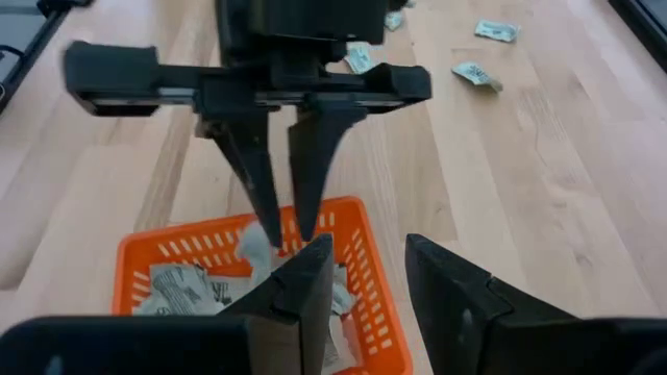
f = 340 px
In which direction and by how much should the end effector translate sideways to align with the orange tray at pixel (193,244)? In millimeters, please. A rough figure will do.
left by 104
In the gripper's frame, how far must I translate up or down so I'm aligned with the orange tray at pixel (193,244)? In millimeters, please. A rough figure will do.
down by 55
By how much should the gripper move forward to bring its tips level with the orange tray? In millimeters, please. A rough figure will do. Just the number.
97
